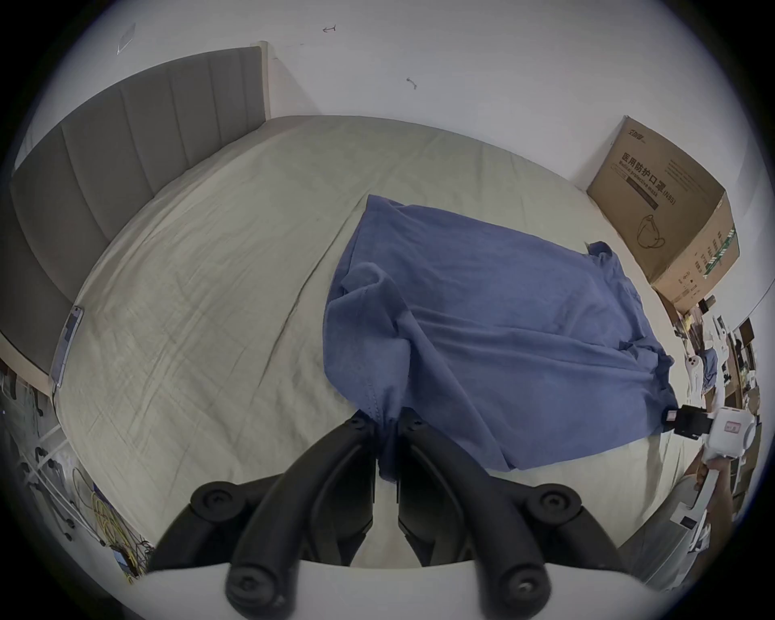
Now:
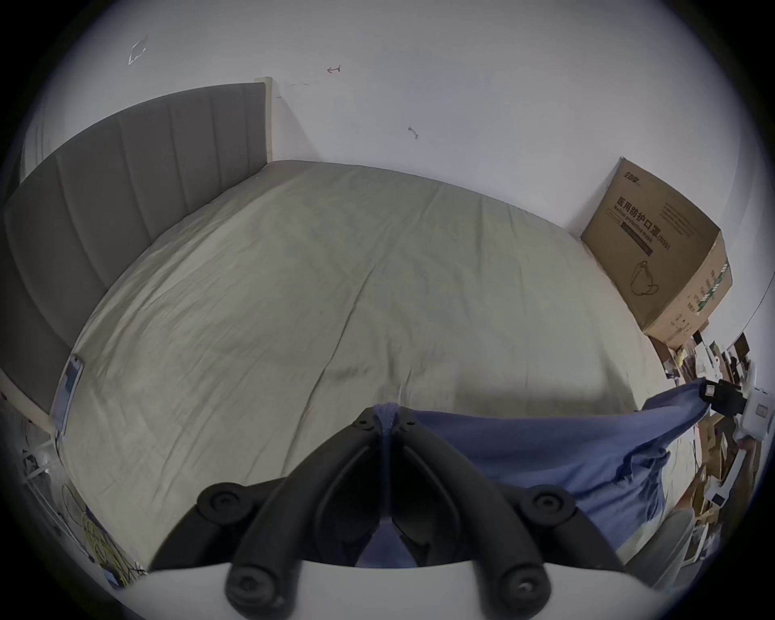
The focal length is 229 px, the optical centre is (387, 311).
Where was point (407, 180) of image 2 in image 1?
[406, 126]
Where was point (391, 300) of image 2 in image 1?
[388, 211]
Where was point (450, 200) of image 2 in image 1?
[450, 143]
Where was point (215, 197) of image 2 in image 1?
[214, 152]
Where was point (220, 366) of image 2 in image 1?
[214, 274]
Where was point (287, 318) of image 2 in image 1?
[283, 227]
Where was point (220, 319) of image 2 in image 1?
[218, 237]
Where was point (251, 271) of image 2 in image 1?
[250, 197]
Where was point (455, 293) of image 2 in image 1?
[454, 209]
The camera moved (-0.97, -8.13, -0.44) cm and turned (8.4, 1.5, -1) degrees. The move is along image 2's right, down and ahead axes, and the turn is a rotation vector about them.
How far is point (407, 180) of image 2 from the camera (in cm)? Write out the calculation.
In image 1: (406, 126)
Lens distortion: too large to triangulate
Estimated depth ~ 72.8 cm
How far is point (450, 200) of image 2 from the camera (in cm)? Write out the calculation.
In image 1: (450, 143)
Lens distortion: too large to triangulate
Estimated depth ~ 66.0 cm
